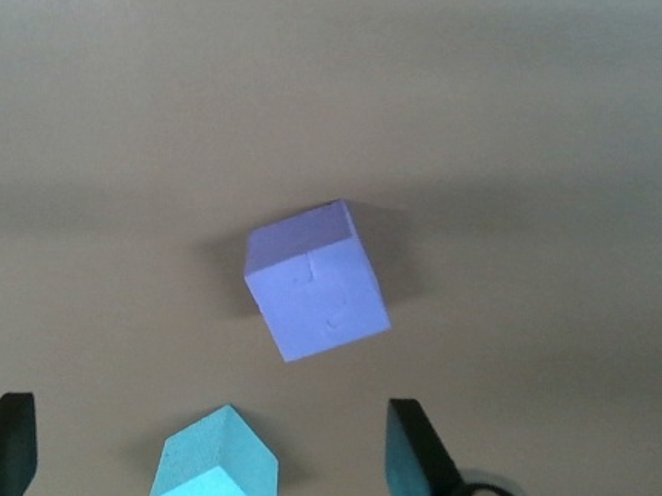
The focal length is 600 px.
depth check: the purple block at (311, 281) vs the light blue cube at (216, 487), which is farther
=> The light blue cube
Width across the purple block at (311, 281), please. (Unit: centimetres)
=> ~6.1 centimetres
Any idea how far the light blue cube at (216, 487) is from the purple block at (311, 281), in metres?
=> ~0.159 metres
